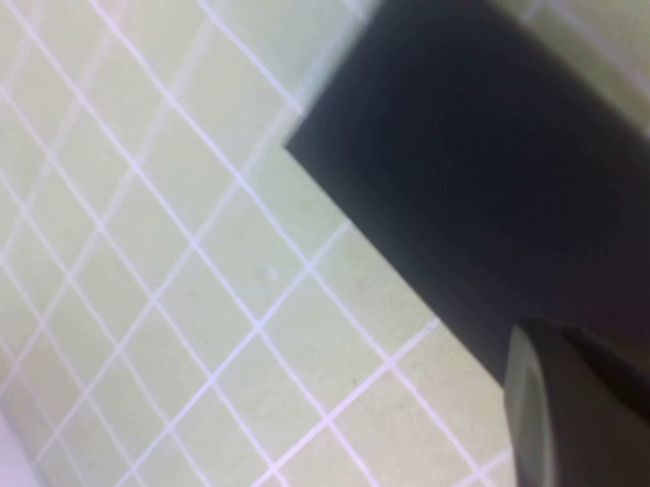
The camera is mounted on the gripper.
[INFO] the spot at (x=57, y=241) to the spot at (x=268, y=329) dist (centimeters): 15.8
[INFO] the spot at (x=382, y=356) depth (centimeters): 24.2
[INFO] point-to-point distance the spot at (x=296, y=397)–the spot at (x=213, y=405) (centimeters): 5.2
